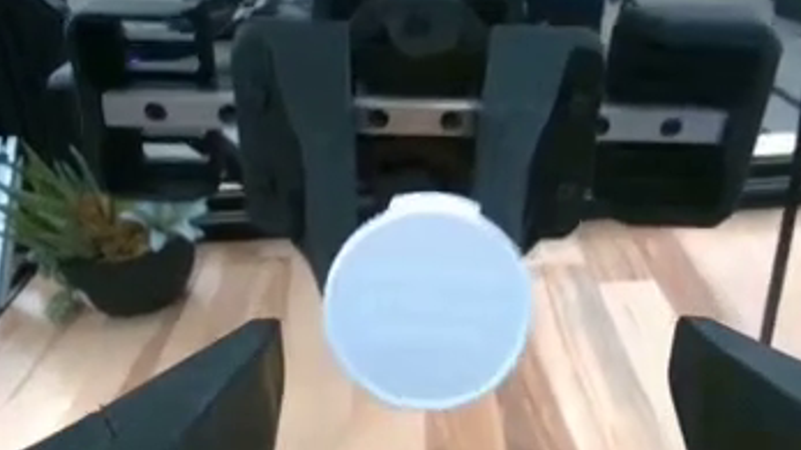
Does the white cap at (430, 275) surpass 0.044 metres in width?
No
